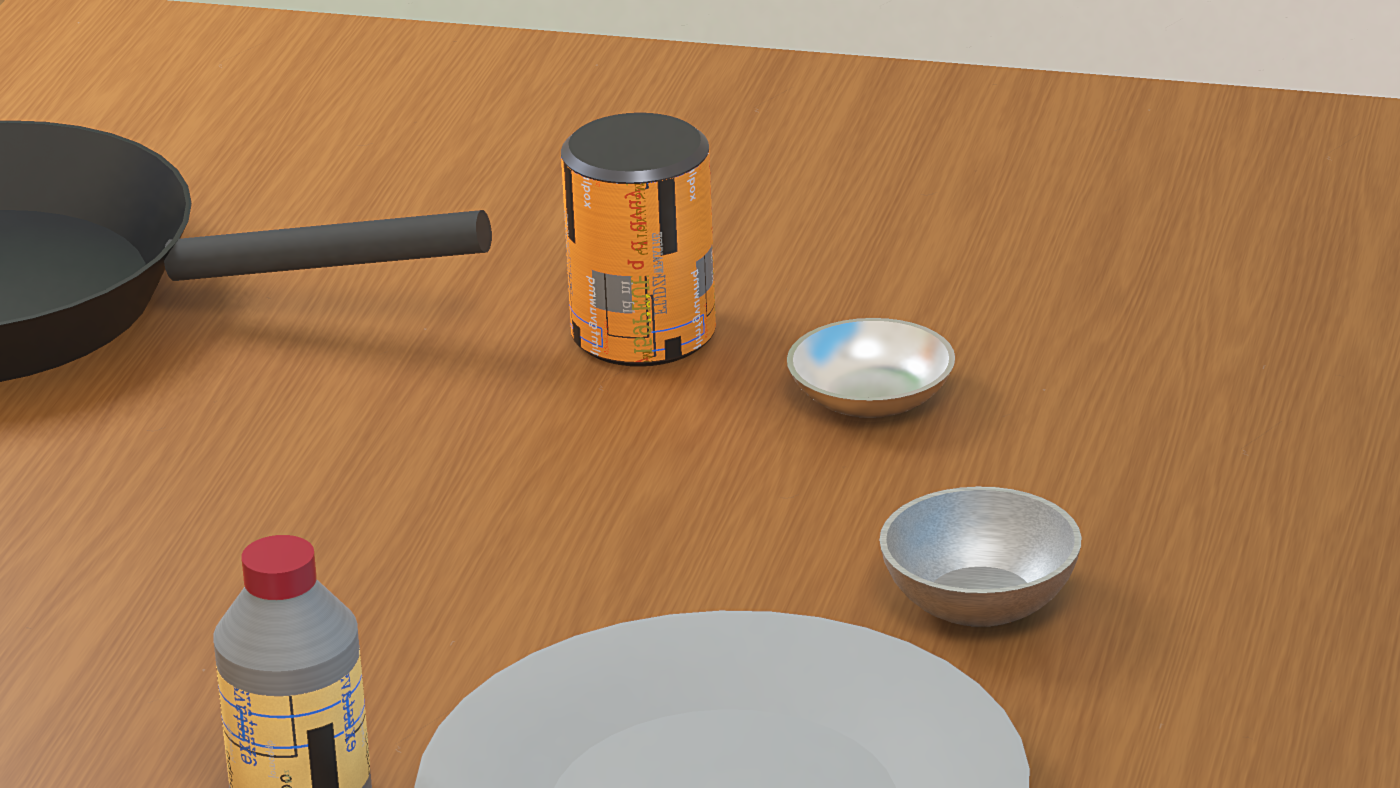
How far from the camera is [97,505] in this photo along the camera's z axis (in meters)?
1.980

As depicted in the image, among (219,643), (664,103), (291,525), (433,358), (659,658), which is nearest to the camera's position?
(219,643)

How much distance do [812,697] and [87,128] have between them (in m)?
0.641

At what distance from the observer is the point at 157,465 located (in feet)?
6.597

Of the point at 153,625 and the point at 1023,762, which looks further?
the point at 153,625

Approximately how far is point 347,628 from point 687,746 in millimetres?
166

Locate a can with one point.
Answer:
(639, 238)

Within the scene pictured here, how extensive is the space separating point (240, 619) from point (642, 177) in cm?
41.3

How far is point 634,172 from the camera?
6.644 ft

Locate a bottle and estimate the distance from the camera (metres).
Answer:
(290,676), 1.694 metres

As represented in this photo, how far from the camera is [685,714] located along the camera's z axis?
1801 millimetres

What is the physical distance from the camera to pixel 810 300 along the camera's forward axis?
213.4 cm

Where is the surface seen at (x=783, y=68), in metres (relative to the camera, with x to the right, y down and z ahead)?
(0.048, -0.188, 2.379)

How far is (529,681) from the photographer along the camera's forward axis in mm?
1804

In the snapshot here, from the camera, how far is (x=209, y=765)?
178.7 centimetres

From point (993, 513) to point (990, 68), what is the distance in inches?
20.77

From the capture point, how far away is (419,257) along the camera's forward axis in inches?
81.90

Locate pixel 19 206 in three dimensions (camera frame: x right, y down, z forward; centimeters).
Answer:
(-37.0, -10.2, 224.5)
